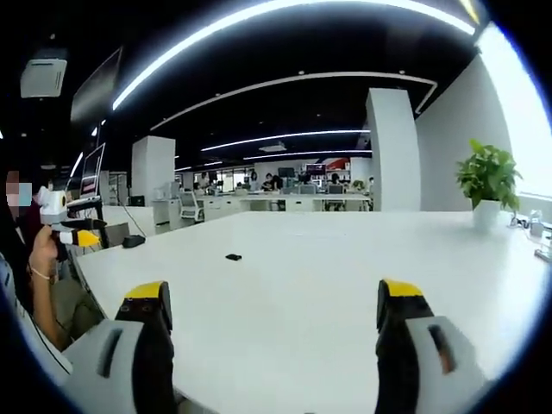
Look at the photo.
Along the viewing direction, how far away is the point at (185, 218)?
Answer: 324.8 centimetres
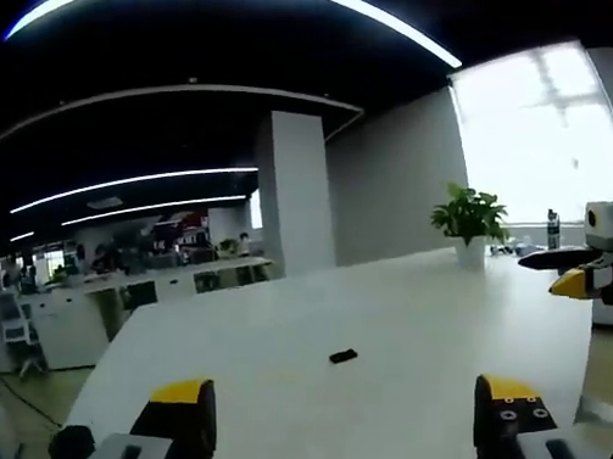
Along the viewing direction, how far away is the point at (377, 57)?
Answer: 229.7 centimetres
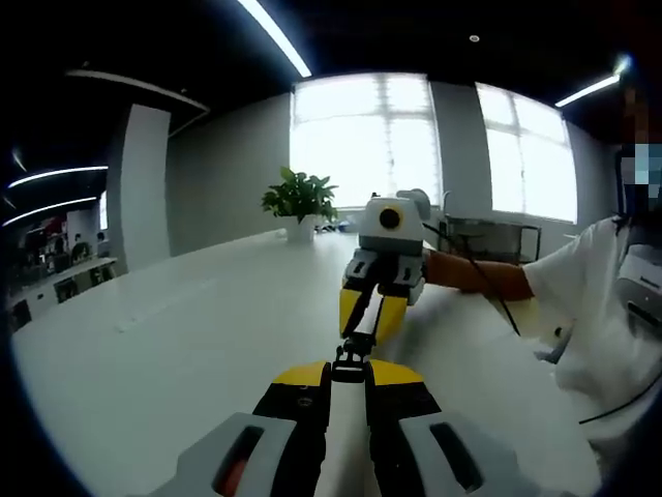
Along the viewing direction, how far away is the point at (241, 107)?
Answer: 225.6 centimetres
